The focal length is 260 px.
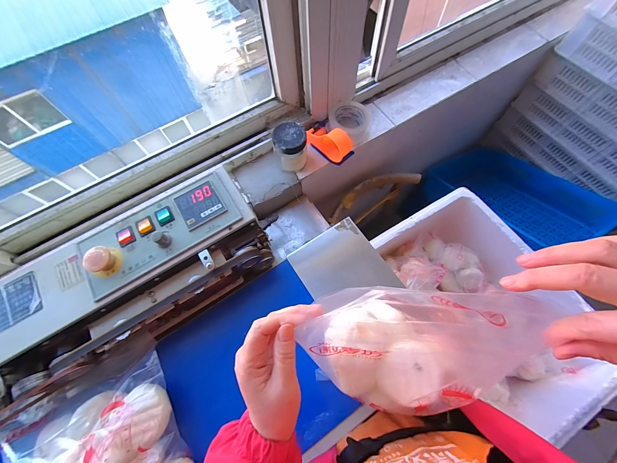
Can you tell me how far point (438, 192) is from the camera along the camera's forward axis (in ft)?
3.817

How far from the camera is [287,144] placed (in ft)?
2.020

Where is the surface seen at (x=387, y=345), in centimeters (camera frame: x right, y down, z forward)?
(10.2, 14.6, 33.5)

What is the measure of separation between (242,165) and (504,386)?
946 millimetres

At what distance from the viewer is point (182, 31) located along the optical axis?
18.99 inches

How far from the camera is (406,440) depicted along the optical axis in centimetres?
35.0

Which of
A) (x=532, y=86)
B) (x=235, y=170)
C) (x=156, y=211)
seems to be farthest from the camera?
(x=532, y=86)

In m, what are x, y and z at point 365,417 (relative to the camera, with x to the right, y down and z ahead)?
(0.092, 0.301, 0.424)

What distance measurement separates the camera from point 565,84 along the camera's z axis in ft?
3.161

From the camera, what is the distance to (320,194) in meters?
1.068

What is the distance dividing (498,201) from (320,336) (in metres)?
1.302

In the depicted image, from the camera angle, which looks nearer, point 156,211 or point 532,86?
point 156,211

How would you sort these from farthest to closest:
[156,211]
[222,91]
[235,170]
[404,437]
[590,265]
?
[235,170] > [222,91] > [156,211] > [404,437] > [590,265]

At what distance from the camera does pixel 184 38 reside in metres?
0.492

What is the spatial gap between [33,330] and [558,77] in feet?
5.334

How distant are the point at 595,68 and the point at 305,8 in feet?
3.431

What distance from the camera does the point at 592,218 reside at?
41.80 inches

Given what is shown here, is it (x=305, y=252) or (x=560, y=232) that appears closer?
(x=305, y=252)

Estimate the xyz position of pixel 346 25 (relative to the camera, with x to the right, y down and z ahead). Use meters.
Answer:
(0.081, -0.441, 0.559)

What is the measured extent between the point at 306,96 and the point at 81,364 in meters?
0.719

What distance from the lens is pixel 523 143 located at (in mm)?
1190

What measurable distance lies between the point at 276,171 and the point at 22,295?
541 millimetres

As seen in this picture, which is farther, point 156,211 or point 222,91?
point 222,91
